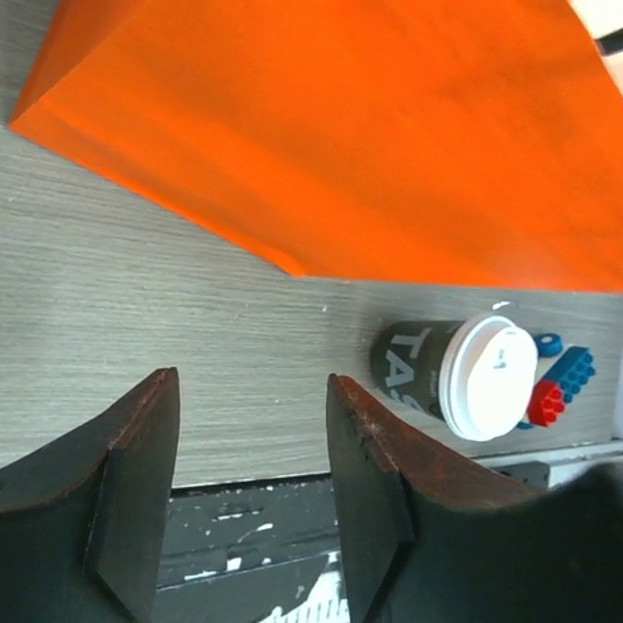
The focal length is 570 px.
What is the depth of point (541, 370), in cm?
57.8
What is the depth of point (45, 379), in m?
0.32
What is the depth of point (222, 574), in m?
0.40
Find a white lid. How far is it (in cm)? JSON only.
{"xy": [491, 357], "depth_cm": 38.5}
